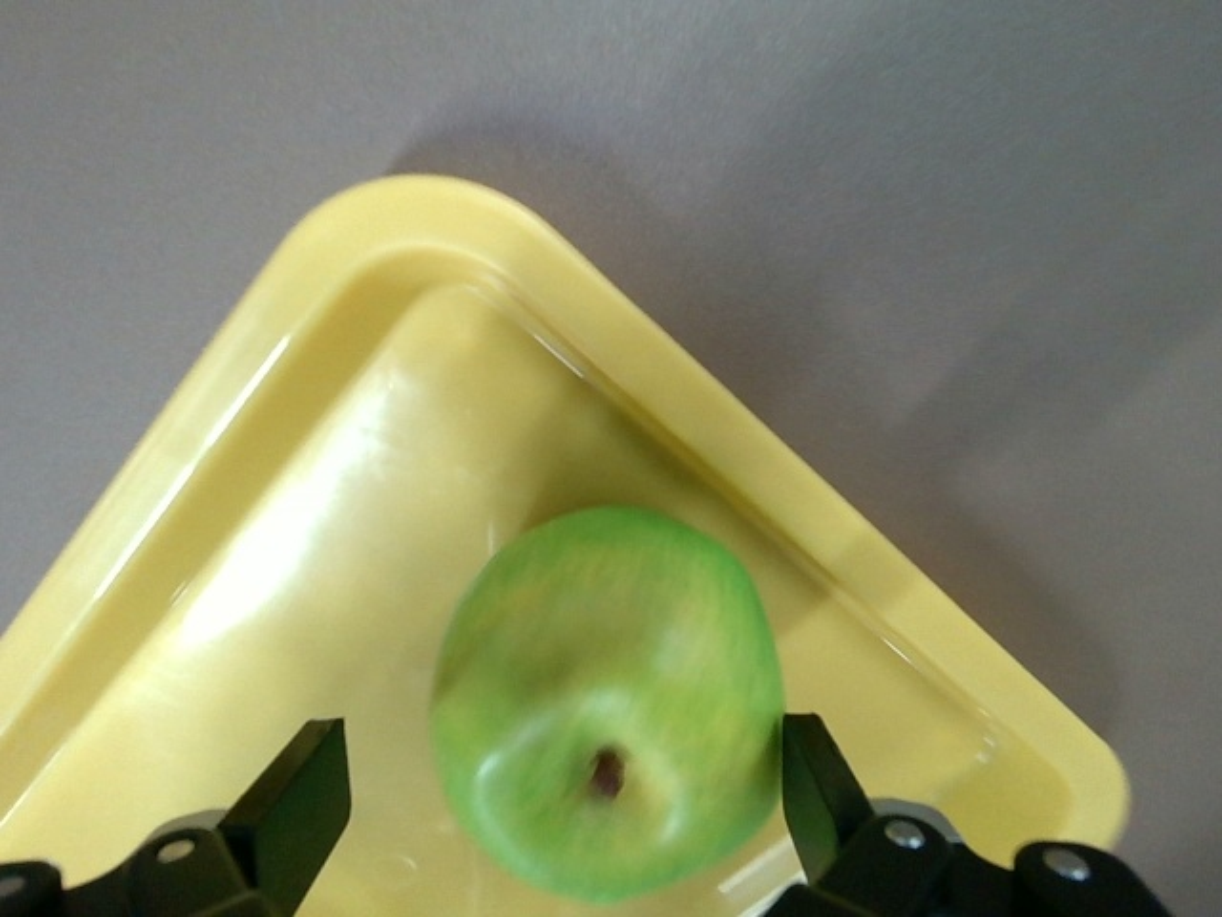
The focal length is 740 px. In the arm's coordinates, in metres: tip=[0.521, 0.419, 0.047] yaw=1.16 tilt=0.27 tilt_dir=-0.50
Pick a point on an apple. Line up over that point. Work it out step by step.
Apple: at (608, 751)
Spot straight below the gripper: (566, 730)
Offset right in the picture ≈ 0.009 m
Offset up in the picture ≈ 0.014 m (measured parallel to the ground, though from here the point appears below the landing spot)
Picture right, in the arm's axes = (cos(yaw), sin(yaw)) = (cos(1.16), sin(1.16)) = (0.399, 0.917)
Picture up, in the arm's axes = (-sin(yaw), cos(yaw)) = (-0.917, 0.399)
Move = offset right * picture right + offset up * picture up = 0.009 * (0.399, 0.917) + 0.014 * (-0.917, 0.399) = (-0.009, 0.014) m
New position = tip + move = (0.521, 0.419) + (-0.009, 0.014) = (0.512, 0.433) m
Length of the move = sqrt((-0.009)^2 + 0.014^2) = 0.017 m
Lined up before moving (within 0.02 m)? 0.017 < 0.02, so yes
